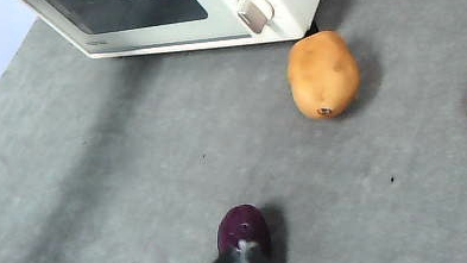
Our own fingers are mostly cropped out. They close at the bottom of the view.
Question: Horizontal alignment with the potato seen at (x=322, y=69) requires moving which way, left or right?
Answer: Right.

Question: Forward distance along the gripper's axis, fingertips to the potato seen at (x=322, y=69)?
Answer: 34.4 centimeters.

